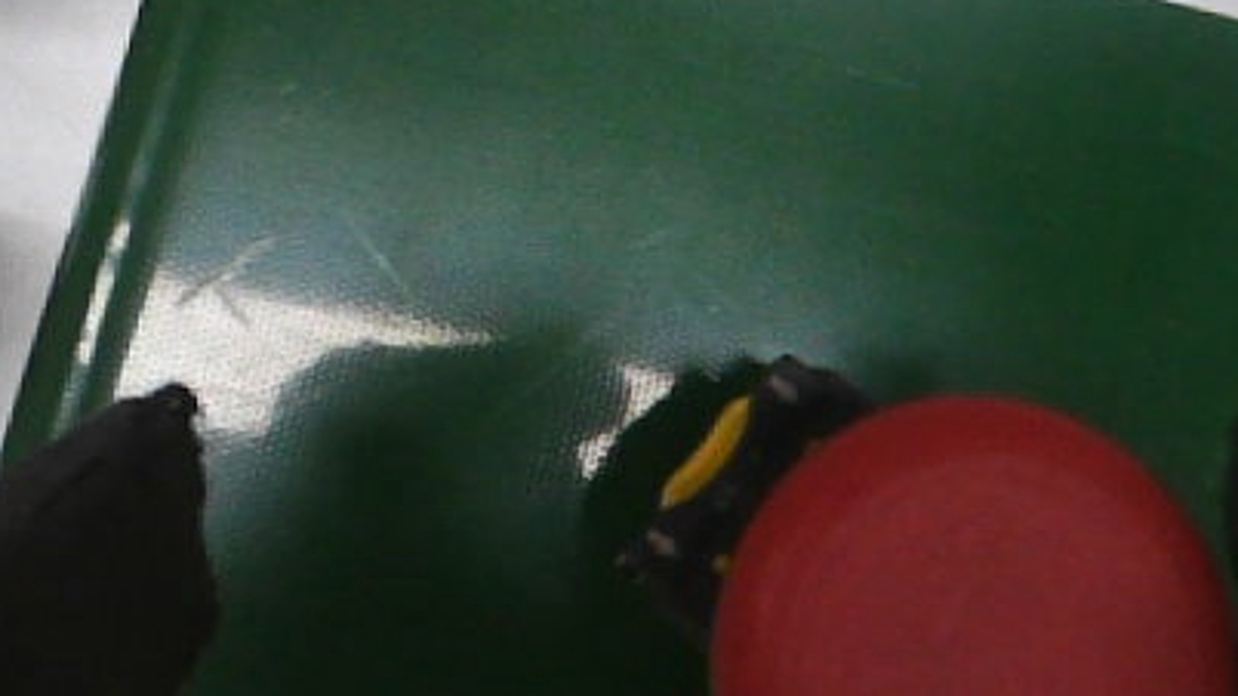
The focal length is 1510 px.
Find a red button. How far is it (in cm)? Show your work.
Position in the image: (974, 654)
Opposite edges: (712, 672), (1236, 672)
Apparent span = 1236 - 712 = 524 px
Actual span ≈ 4.1 cm
Distance = focal length · actual span / apparent span = 1510 · 4.1 / 524 = 11.8 cm
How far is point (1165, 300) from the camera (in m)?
0.192
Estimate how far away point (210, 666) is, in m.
0.170
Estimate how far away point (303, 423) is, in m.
0.175
